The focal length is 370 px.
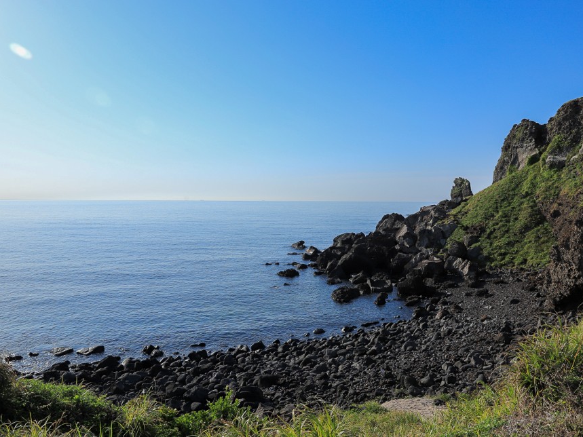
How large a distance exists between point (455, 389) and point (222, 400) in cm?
1054

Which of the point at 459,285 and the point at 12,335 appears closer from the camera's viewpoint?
the point at 12,335

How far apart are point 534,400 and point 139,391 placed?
18.9 meters

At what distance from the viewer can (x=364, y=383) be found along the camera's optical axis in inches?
745

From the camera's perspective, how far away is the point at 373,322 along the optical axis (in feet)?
104

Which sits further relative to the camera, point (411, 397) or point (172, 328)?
point (172, 328)

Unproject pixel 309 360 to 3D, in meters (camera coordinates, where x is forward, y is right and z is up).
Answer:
(23.05, 1.13, -8.99)

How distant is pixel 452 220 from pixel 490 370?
44.0 m

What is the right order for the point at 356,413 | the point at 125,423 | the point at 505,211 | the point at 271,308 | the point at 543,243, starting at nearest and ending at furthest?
the point at 125,423 → the point at 356,413 → the point at 271,308 → the point at 543,243 → the point at 505,211

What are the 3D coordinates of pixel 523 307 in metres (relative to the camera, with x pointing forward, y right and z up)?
(29.16, 18.97, -7.30)

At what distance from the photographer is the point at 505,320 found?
26613 mm

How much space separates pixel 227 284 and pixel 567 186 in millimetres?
49147

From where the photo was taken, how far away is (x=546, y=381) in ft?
24.6

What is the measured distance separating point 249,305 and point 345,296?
33.5ft

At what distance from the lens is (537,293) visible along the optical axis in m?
32.1

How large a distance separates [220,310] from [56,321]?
46.2ft

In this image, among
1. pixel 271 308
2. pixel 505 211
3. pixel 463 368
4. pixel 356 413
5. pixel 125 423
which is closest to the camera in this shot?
pixel 125 423

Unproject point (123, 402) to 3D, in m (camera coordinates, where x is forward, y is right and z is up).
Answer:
(17.92, -8.06, -8.89)

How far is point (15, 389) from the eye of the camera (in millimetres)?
10315

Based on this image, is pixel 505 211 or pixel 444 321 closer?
pixel 444 321

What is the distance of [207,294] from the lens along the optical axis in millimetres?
41877

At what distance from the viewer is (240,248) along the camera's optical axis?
252 feet

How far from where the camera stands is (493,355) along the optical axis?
20426mm
